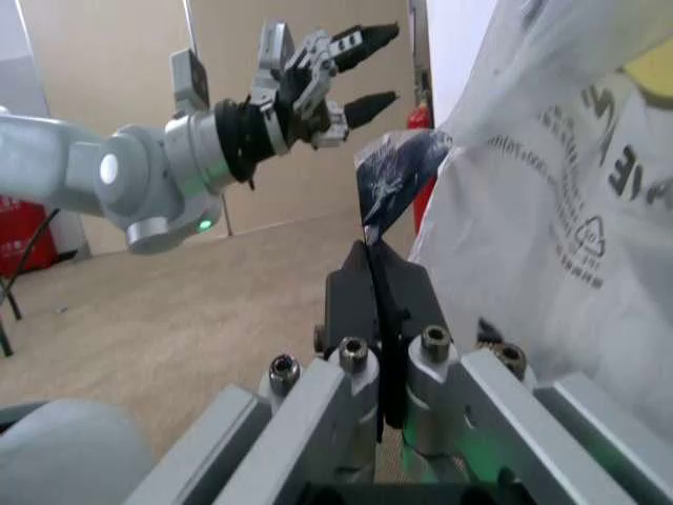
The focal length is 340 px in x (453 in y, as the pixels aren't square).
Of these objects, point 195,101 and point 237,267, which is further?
point 237,267

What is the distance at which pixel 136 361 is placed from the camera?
43.37 inches

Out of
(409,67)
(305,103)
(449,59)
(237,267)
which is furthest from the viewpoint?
(409,67)

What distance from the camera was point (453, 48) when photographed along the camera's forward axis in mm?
798

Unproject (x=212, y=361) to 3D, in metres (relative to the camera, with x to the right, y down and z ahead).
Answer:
(-0.360, 0.241, 1.009)

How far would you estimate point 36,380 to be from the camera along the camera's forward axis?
1134mm

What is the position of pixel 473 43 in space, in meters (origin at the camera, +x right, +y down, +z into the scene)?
(0.294, -0.330, 0.713)

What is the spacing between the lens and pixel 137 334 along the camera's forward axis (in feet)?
4.212

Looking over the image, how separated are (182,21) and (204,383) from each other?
72.02 inches

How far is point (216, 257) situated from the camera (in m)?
1.981

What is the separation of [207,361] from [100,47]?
189.9cm

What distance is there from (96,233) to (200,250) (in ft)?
3.349

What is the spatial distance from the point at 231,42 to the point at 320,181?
2.738ft

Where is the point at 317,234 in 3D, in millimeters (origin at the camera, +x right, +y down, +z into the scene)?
(-97, -81, 1958)

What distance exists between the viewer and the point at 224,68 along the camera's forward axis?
211.0cm

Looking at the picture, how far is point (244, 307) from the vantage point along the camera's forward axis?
1296mm

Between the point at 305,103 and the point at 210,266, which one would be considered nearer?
the point at 305,103

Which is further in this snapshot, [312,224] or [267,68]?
[312,224]

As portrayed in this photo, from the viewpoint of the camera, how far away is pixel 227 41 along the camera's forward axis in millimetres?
2078

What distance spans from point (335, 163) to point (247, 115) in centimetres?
193.6

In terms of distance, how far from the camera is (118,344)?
124.5 centimetres

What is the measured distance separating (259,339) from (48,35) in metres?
2.137

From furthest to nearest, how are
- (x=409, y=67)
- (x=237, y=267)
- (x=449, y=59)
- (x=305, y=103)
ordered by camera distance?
(x=409, y=67) → (x=237, y=267) → (x=449, y=59) → (x=305, y=103)
